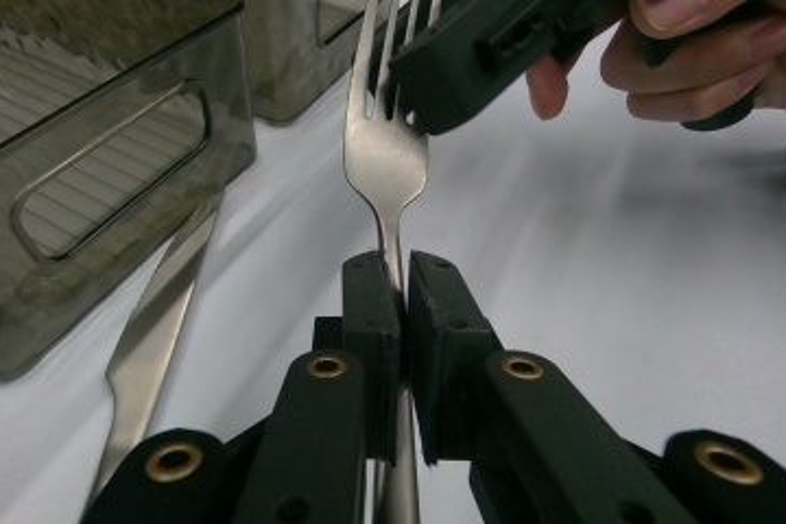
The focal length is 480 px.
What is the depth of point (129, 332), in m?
0.18
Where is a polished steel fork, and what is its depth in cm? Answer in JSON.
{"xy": [385, 164], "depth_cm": 11.7}
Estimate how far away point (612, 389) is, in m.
0.18
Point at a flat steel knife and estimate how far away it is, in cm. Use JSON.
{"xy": [158, 317], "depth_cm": 18.0}
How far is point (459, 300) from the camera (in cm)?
8.5
